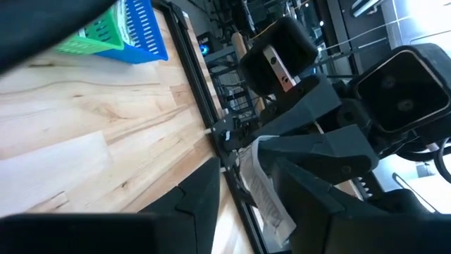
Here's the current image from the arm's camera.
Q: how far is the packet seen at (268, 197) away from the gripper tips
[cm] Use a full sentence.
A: The distance from the fingertips to the packet seen at (268, 197) is 1.7cm.
